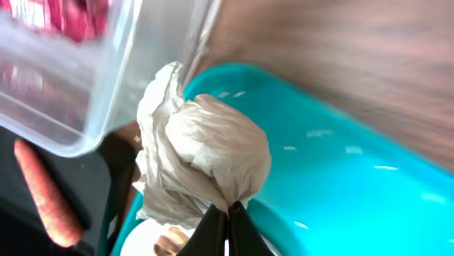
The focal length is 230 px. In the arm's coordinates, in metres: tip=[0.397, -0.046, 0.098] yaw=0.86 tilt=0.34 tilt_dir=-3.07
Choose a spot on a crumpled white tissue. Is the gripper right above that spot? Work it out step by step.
Crumpled white tissue: at (202, 153)
Spot straight below the gripper: (256, 143)
Gap right in the picture: about -0.010 m
Gap up in the picture: about 0.023 m (measured parallel to the ground, though from here the point appears below the landing spot)
Picture right, in the arm's axes = (cos(yaw), sin(yaw)) = (cos(0.86), sin(0.86)) = (0.652, 0.758)
Picture up, in the arm's axes = (-sin(yaw), cos(yaw)) = (-0.758, 0.652)
Move = gap right * picture right + gap up * picture up = -0.010 * (0.652, 0.758) + 0.023 * (-0.758, 0.652) = (-0.024, 0.007) m
Target = tip + move = (0.397, -0.046) + (-0.024, 0.007) = (0.373, -0.039) m
Distance to move = sqrt((-0.024)^2 + 0.007^2) = 0.025 m
Lined up (within 0.02 m)? 0.025 >= 0.02, so no
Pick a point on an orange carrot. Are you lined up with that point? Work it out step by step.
Orange carrot: at (43, 191)
Spot straight below the gripper: (256, 143)
Gap right in the picture: about -0.226 m
Gap up in the picture: about -0.067 m
Picture right, in the arm's axes = (cos(yaw), sin(yaw)) = (cos(0.86), sin(0.86)) = (0.652, 0.758)
Picture up, in the arm's axes = (-sin(yaw), cos(yaw)) = (-0.758, 0.652)
Move = gap right * picture right + gap up * picture up = -0.226 * (0.652, 0.758) + (-0.067) * (-0.758, 0.652) = (-0.097, -0.215) m
Target = tip + move = (0.397, -0.046) + (-0.097, -0.215) = (0.300, -0.261) m
Distance to move = sqrt((-0.097)^2 + (-0.215)^2) = 0.236 m
Lined up (within 0.02 m)? 0.236 >= 0.02, so no
